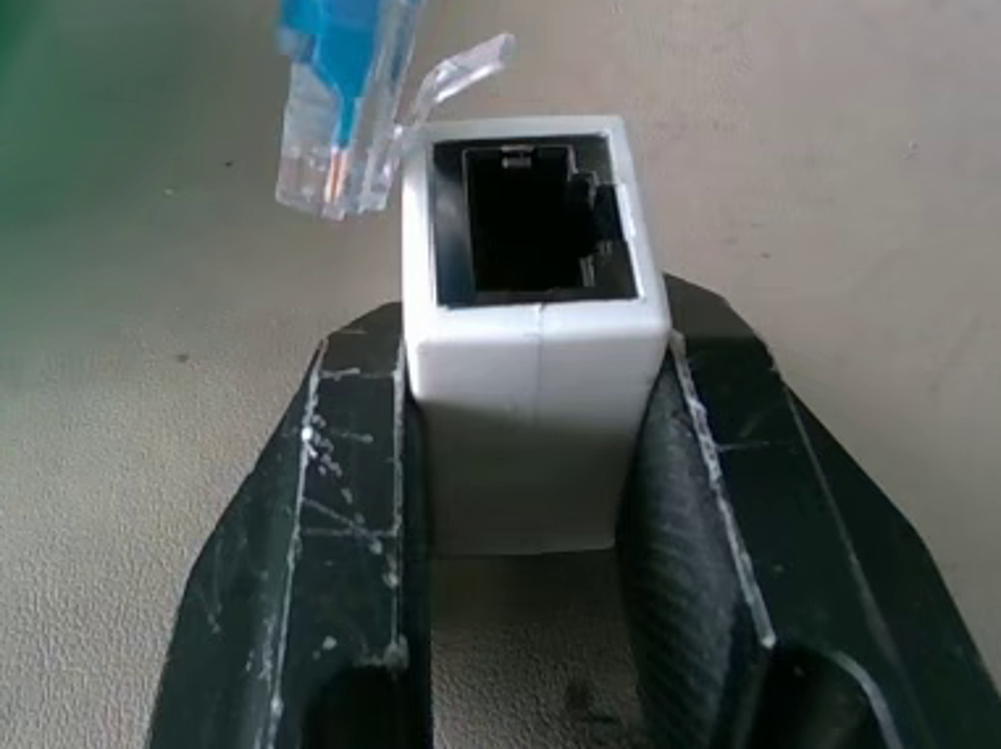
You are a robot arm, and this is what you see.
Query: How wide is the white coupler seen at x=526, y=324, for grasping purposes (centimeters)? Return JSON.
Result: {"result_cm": 1.7}
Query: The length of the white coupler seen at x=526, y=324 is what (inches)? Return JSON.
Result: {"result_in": 1.4}
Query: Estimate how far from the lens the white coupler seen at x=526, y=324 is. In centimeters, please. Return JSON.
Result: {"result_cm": 6.9}
